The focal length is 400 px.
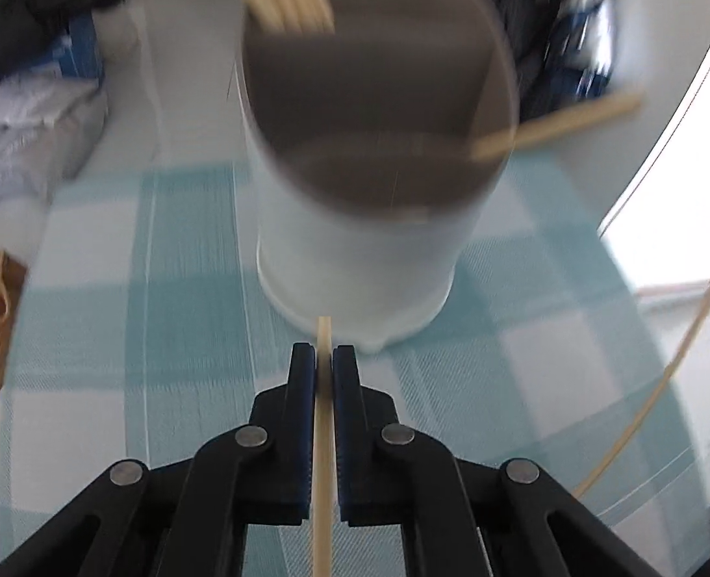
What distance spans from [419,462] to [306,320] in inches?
6.23

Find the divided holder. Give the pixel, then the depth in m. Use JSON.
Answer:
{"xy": [374, 182], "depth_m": 0.161}

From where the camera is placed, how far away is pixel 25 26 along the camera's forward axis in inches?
21.66

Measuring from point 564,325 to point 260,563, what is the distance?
0.243 m

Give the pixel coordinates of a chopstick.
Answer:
(322, 500)

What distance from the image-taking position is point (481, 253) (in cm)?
28.5

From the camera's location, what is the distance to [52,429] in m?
0.171

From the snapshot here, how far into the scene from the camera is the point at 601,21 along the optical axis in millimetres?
327

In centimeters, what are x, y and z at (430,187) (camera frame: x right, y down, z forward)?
(3.2, -4.2, 16.2)

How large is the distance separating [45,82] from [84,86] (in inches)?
5.02

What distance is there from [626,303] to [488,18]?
248mm

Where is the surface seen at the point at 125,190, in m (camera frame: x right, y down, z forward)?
(-0.181, -0.076, 0.272)

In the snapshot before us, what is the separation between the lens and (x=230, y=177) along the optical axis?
0.966 ft

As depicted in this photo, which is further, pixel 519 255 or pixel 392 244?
pixel 519 255

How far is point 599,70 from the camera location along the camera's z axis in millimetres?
359

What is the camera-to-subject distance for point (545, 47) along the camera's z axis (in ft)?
1.217

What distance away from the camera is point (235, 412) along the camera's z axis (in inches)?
7.97

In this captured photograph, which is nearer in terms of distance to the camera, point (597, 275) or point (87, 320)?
point (87, 320)

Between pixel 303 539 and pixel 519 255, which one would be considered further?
pixel 519 255
